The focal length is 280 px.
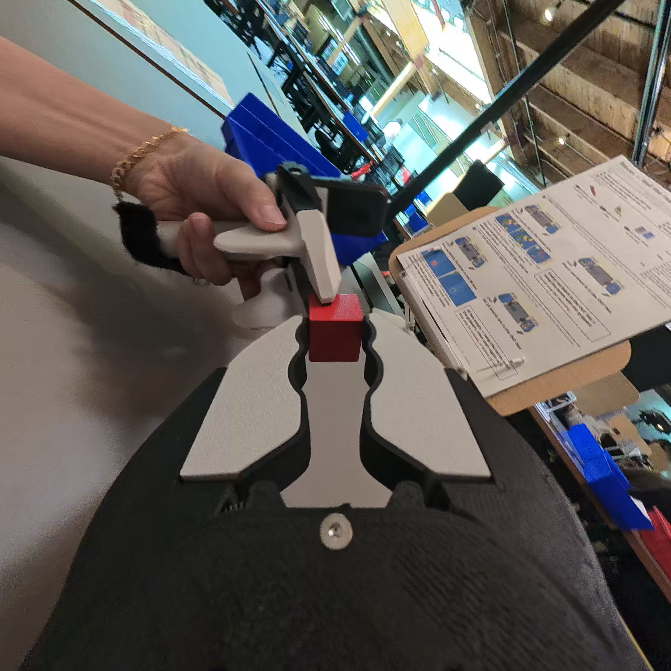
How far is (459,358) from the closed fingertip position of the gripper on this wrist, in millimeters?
342

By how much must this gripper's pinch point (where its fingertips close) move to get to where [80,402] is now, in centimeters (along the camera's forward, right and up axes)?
(2.4, -15.4, -4.8)

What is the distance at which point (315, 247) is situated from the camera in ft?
0.458

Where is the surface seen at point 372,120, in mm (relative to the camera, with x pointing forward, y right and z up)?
(4000, 524, 3061)

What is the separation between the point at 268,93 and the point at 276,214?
130.3cm

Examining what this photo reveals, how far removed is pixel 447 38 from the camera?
492.2cm

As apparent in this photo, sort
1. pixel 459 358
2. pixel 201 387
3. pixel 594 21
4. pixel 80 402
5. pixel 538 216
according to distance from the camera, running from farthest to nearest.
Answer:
1. pixel 594 21
2. pixel 538 216
3. pixel 459 358
4. pixel 80 402
5. pixel 201 387

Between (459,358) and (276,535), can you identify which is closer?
(276,535)

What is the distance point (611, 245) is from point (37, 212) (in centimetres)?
69.9

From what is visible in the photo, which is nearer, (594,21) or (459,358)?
(459,358)

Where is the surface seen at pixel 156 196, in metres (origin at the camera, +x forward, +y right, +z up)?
(0.188, -0.120, 0.093)

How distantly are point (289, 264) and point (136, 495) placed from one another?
17.1cm

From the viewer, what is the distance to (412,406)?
0.080 meters

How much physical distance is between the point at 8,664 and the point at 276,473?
15.2 centimetres

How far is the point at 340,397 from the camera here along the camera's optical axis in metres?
0.351

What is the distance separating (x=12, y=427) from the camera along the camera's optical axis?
144 mm

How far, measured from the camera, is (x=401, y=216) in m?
2.482

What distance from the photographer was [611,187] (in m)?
0.482

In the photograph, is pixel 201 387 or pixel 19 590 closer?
pixel 201 387

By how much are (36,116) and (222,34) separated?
140.5cm

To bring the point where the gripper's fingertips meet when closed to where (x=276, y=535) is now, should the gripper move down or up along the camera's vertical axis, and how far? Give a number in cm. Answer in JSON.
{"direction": "down", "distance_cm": 4.3}

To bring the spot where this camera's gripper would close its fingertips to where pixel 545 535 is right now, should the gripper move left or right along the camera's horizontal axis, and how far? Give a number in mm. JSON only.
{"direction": "right", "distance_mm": 39}

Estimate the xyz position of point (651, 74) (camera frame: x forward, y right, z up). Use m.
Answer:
(2.688, 3.018, 2.491)

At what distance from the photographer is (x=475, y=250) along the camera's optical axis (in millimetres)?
491

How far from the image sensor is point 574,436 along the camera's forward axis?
158.1 cm

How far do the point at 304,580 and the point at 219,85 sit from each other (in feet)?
3.224

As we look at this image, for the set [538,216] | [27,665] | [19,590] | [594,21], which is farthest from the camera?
[594,21]
